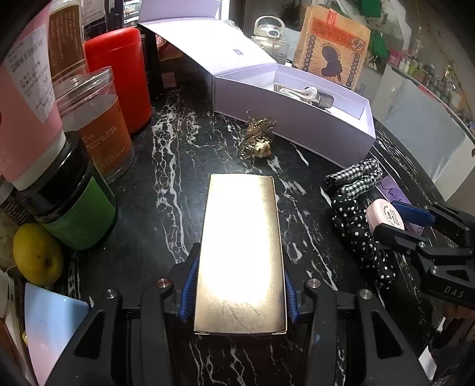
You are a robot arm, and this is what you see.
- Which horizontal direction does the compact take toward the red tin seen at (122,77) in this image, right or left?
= left
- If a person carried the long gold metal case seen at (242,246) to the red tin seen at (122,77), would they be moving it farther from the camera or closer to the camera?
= farther
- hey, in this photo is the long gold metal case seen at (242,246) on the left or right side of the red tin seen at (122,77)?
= right
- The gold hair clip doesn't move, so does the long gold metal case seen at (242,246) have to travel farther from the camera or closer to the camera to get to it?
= farther
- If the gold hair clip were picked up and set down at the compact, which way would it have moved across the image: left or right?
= right
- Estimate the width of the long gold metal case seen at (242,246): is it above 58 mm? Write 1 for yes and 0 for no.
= 0
